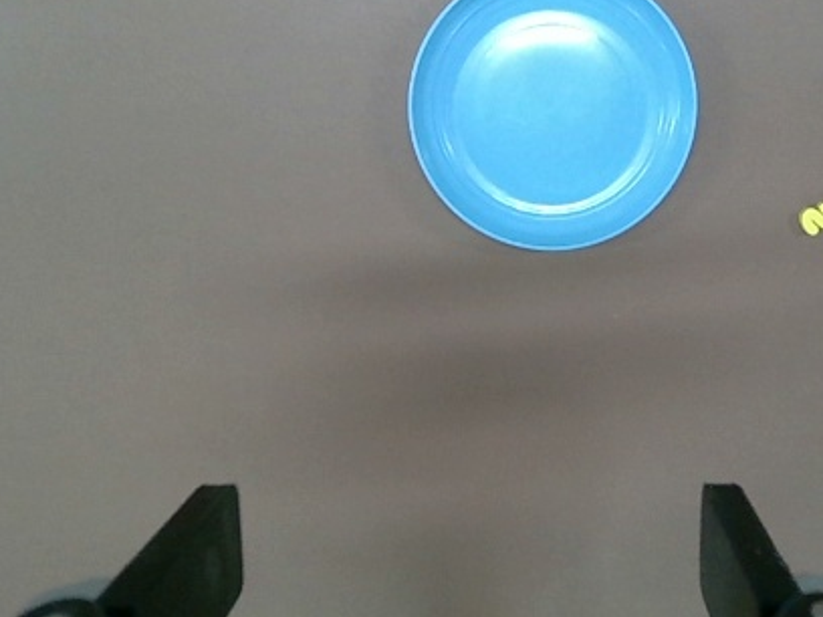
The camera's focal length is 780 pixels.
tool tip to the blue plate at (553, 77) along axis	39.7 cm
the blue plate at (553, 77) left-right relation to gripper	Right
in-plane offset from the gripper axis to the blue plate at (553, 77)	3.1 cm right and 11.8 cm up
